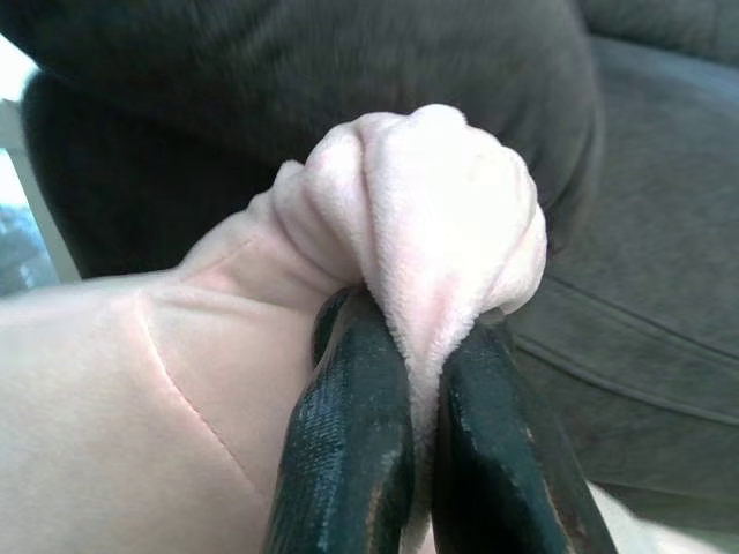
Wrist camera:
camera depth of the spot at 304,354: 10.5 cm
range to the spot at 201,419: 9.9 cm
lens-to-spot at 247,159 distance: 16.0 cm
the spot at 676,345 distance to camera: 25.8 cm
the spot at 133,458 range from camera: 9.3 cm
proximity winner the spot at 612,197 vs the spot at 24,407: The spot at 24,407
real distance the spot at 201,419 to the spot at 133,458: 1.4 cm
